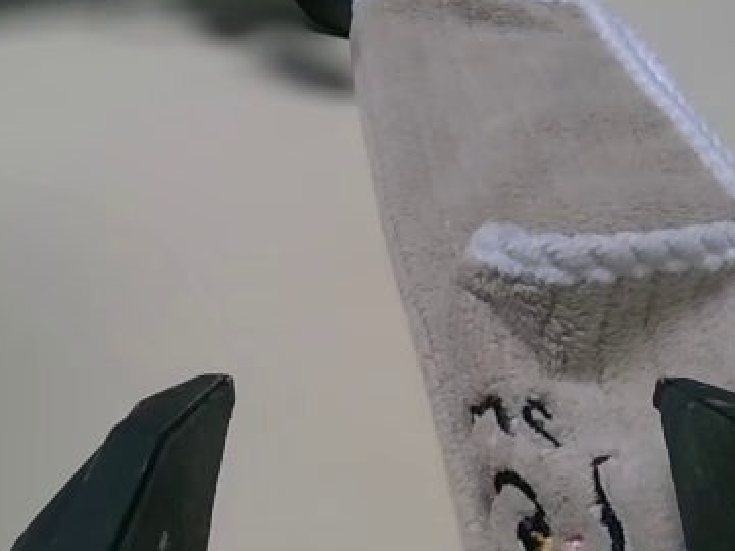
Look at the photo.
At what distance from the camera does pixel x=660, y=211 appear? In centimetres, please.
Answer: ~25.3 cm
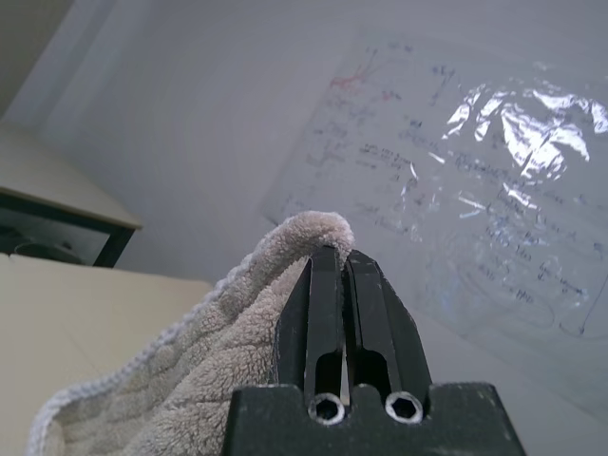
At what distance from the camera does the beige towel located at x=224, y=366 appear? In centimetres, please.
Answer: ~12.3 cm
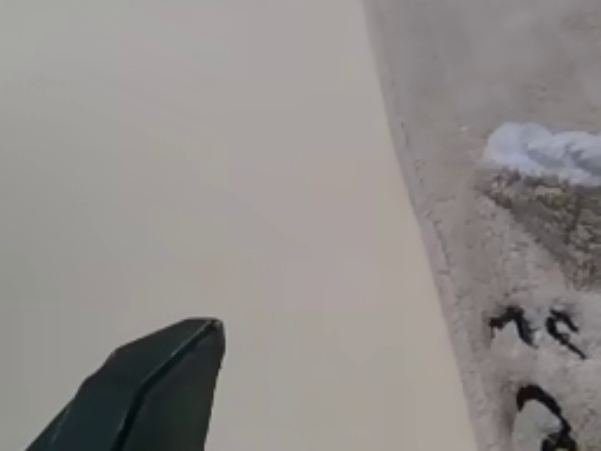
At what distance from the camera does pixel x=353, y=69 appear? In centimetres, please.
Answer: ~29.1 cm
